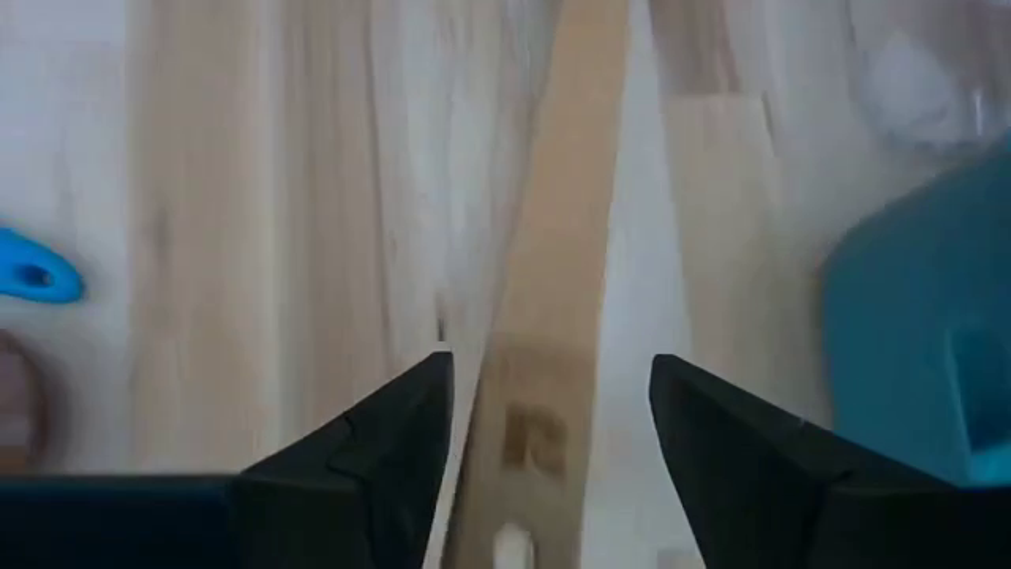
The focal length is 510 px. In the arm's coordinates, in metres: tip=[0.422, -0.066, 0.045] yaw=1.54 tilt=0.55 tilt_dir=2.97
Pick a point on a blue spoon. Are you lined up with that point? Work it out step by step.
Blue spoon: pixel (40, 278)
Where the gripper would land: (524, 376)
Error right in the image ≈ -0.144 m
Error up in the image ≈ 0.027 m
Image right, in the arm's axes = (cos(yaw), sin(yaw)) = (cos(1.54), sin(1.54)) = (0.031, 1.000)
Image up, in the arm's axes = (-sin(yaw), cos(yaw)) = (-1.000, 0.031)
Move = error right × image right + error up × image up = -0.144 × (0.031, 1.000) + 0.027 × (-1.000, 0.031) = (-0.031, -0.143) m
Goal = tip + move = (0.422, -0.066) + (-0.031, -0.143) = (0.391, -0.209) m
Length of the move = √((-0.031)² + (-0.143)²) = 0.146 m
Lined up (within 0.02 m)? 0.146 ≥ 0.02, so no
